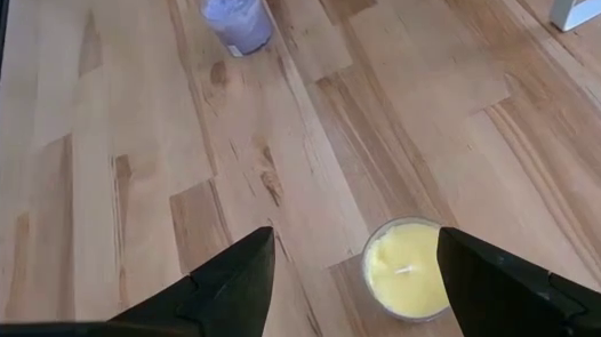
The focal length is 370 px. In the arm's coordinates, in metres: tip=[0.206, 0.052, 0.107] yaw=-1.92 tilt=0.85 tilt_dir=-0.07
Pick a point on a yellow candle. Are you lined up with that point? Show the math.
Yellow candle: pixel (403, 279)
Spot straight below the gripper: (404, 288)
Error right in the picture ≈ -0.001 m
Error up in the picture ≈ 0.005 m
Picture right, in the arm's axes = (cos(yaw), sin(yaw)) = (cos(-1.92), sin(-1.92)) = (-0.342, -0.940)
Picture up, in the arm's axes = (-sin(yaw), cos(yaw)) = (0.940, -0.342)
Move = error right * picture right + error up * picture up = -0.001 * (-0.342, -0.940) + 0.005 * (0.940, -0.342) = (0.005, -0.001) m
Goal = tip + move = (0.206, 0.052) + (0.005, -0.001) = (0.211, 0.051) m
Distance to move = sqrt(0.005^2 + (-0.001)^2) = 0.005 m
Lined up (within 0.02 m)? 0.005 < 0.02, so yes
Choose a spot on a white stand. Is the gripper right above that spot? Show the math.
White stand: pixel (570, 13)
Spot straight below the gripper: (404, 288)
Error right in the picture ≈ 0.124 m
Error up in the picture ≈ 0.177 m
Picture right, in the arm's axes = (cos(yaw), sin(yaw)) = (cos(-1.92), sin(-1.92)) = (-0.342, -0.940)
Picture up, in the arm's axes = (-sin(yaw), cos(yaw)) = (0.940, -0.342)
Move = error right * picture right + error up * picture up = 0.124 * (-0.342, -0.940) + 0.177 * (0.940, -0.342) = (0.124, -0.177) m
Goal = tip + move = (0.206, 0.052) + (0.124, -0.177) = (0.330, -0.125) m
Distance to move = sqrt(0.124^2 + (-0.177)^2) = 0.216 m
Lined up (within 0.02 m)? 0.216 >= 0.02, so no
